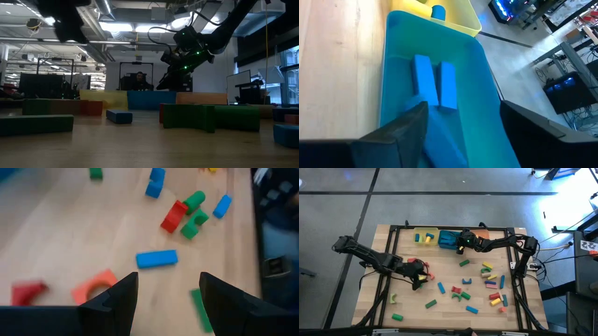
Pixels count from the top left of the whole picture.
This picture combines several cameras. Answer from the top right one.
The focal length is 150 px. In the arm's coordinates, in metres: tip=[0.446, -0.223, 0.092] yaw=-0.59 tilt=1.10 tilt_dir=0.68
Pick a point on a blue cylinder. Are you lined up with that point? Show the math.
Blue cylinder: at (438, 11)
Spot straight below the gripper: (417, 141)
Gap right in the picture ≈ -0.006 m (measured parallel to the ground, though from here the point appears right of the landing spot)
Gap up in the picture ≈ 0.209 m
Picture right, in the arm's axes = (cos(yaw), sin(yaw)) = (cos(-0.59), sin(-0.59)) = (0.831, -0.556)
Picture up, in the arm's axes = (-sin(yaw), cos(yaw)) = (0.556, 0.831)
Move = gap right · picture right + gap up · picture up = -0.006 · (0.831, -0.556) + 0.209 · (0.556, 0.831) = (0.111, 0.177) m
Target = tip + move = (0.446, -0.223) + (0.111, 0.177) = (0.557, -0.046) m
Length of the move = √(0.111² + 0.177²) = 0.209 m
Lined up (within 0.02 m)? 0.209 ≥ 0.02, so no
